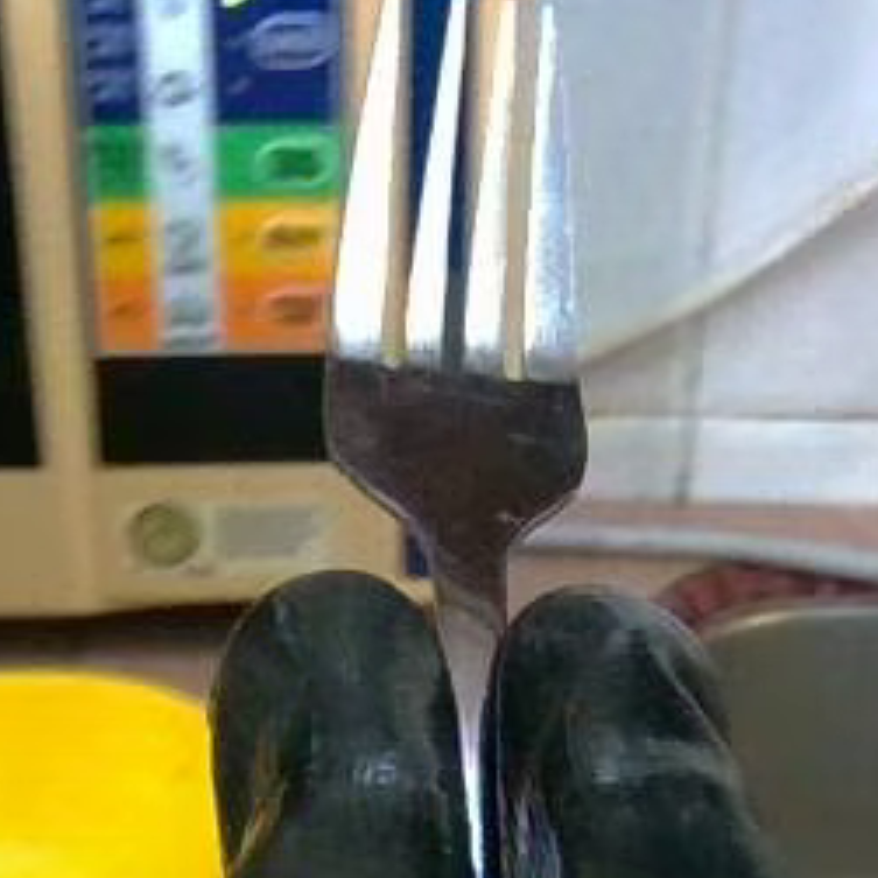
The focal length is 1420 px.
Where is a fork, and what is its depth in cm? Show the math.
Position in the image: (456, 418)
Endpoints: (337, 463), (582, 463)
Apparent size = 582 - 337 = 245 px
Real size ~ 2.1 cm
Depth = focal length * real size / apparent size = 1420 * 2.1 / 245 = 12.2 cm
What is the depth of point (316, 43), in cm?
35.5
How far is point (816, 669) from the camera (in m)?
0.505
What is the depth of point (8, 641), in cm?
42.7
